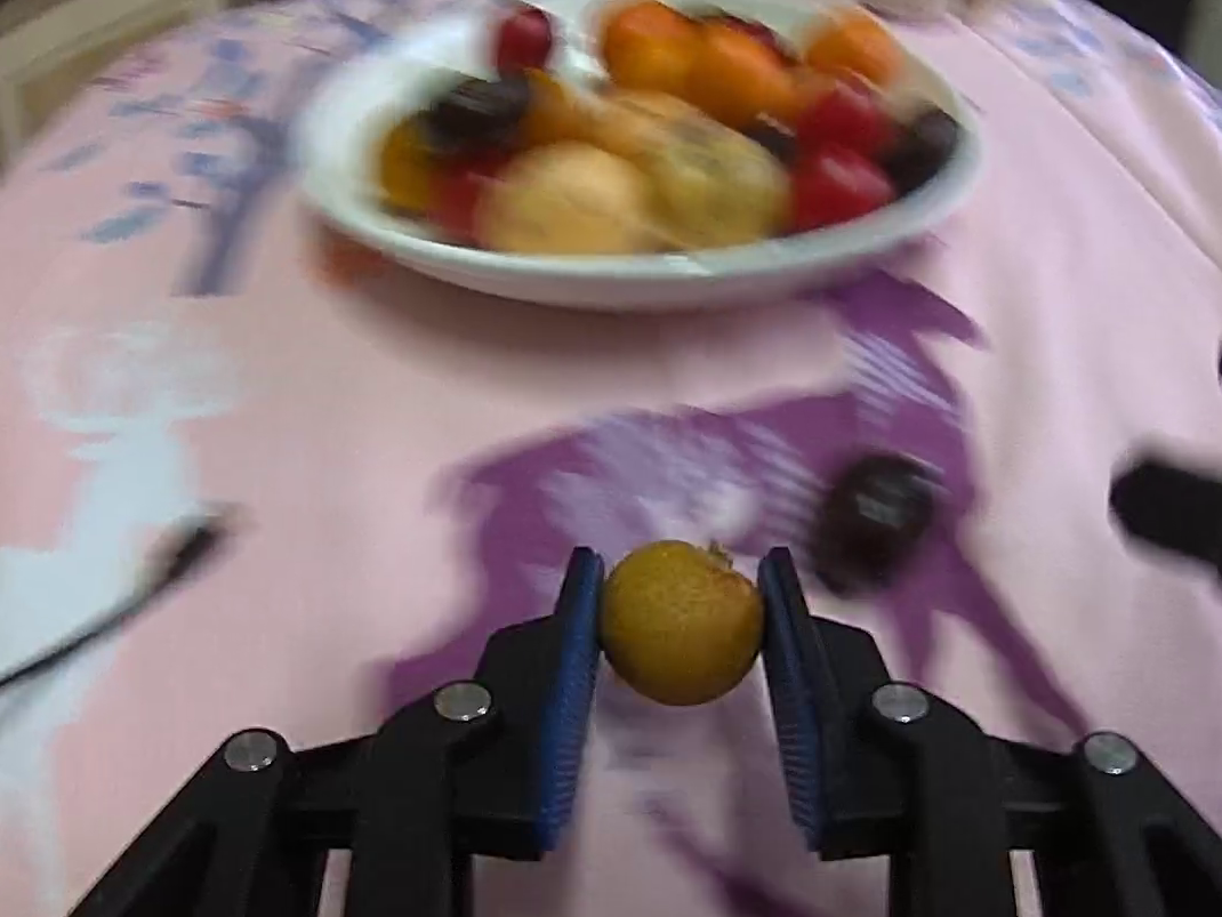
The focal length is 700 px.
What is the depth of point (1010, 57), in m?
0.384
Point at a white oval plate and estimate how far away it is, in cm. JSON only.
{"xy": [929, 207], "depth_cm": 18.7}
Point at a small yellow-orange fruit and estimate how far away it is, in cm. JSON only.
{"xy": [683, 620], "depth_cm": 10.6}
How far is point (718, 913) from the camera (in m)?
0.105
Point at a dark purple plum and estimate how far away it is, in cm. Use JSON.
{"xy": [877, 501], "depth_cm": 14.0}
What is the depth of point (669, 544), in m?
0.119
